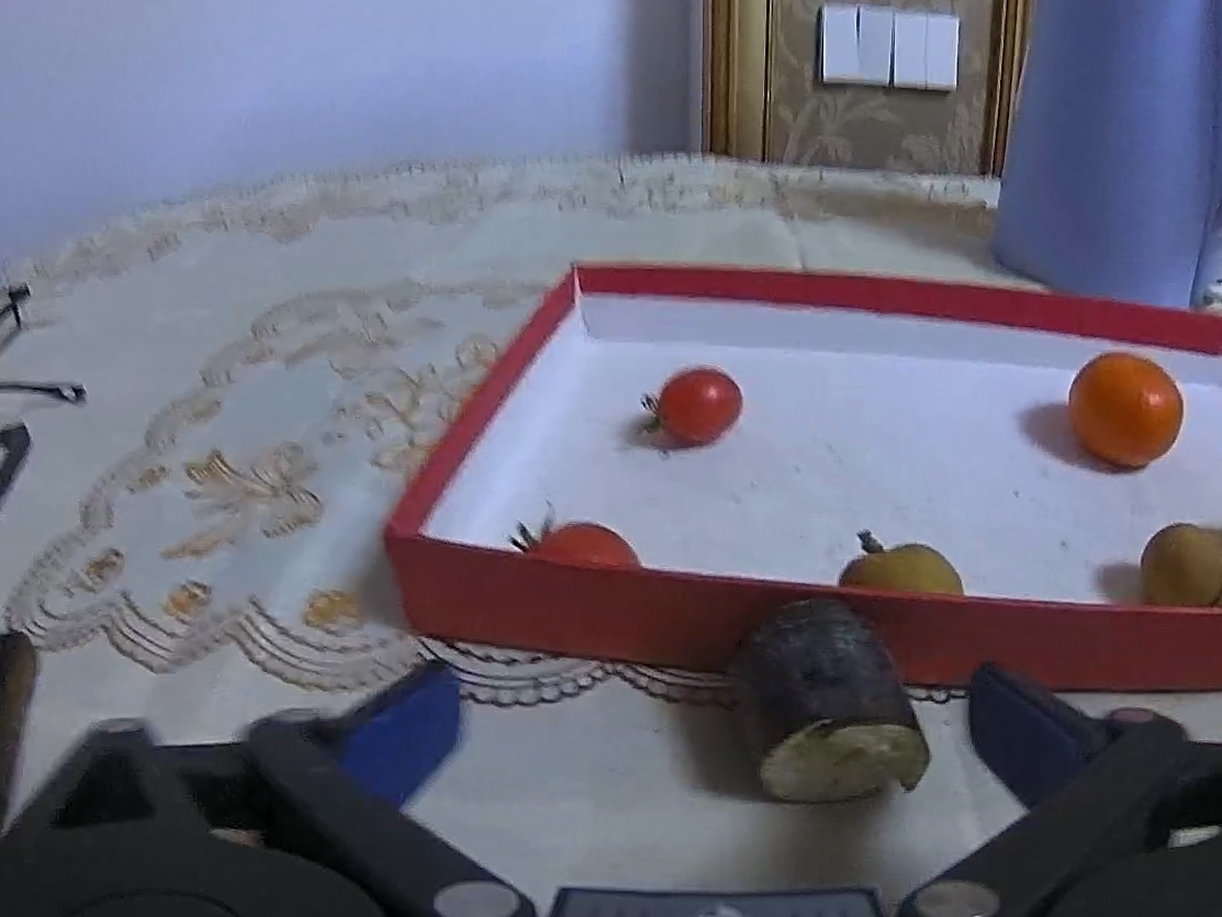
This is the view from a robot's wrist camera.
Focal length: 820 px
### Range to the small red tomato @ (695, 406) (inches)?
About 10.3 in

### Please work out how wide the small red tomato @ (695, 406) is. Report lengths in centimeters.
About 2.8 cm

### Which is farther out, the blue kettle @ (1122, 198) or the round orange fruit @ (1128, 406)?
The blue kettle

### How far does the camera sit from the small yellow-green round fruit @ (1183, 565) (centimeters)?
About 19.7 cm

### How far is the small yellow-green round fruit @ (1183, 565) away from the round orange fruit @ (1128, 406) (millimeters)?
About 77 mm

